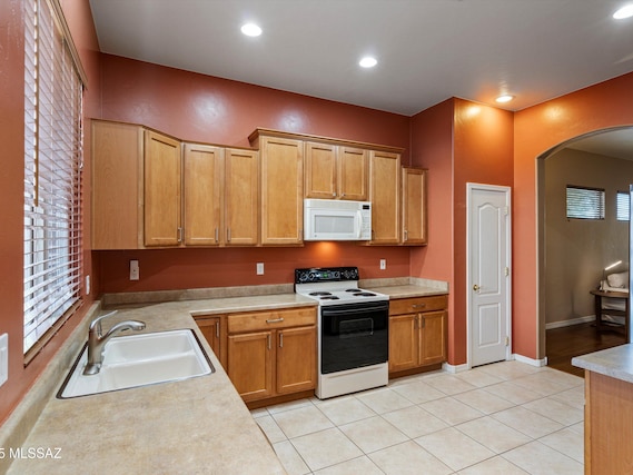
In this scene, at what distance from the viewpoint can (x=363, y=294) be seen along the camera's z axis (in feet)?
11.9

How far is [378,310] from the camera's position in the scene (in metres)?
3.45

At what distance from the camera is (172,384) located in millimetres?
1404

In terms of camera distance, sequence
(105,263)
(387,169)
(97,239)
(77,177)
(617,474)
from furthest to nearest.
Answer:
(387,169), (105,263), (97,239), (77,177), (617,474)

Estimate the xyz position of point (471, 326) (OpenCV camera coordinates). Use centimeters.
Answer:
(174, 100, 398)

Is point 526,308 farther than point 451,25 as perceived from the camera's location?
Yes

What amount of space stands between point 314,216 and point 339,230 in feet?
1.06

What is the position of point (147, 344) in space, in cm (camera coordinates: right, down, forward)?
(-102, 64, 215)

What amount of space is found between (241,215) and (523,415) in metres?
2.96

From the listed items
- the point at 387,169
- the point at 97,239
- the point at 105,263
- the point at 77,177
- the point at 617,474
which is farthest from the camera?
the point at 387,169

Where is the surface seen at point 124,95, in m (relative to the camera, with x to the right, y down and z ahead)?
(-1.66, -1.23, 3.08)

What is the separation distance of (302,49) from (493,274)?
3.18 m

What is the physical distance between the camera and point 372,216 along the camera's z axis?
3.84 metres

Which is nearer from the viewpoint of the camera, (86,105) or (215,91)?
(86,105)

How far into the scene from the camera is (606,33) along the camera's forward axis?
2663mm

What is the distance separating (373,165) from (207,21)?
2022 millimetres

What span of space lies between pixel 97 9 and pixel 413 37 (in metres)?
2.27

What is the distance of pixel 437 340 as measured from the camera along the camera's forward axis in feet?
12.7

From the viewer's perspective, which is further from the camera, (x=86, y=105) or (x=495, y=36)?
(x=495, y=36)

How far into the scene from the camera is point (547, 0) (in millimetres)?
2302

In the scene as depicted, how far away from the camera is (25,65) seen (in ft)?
3.70

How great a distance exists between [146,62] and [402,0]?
2238mm

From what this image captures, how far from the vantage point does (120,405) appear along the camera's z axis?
1240mm
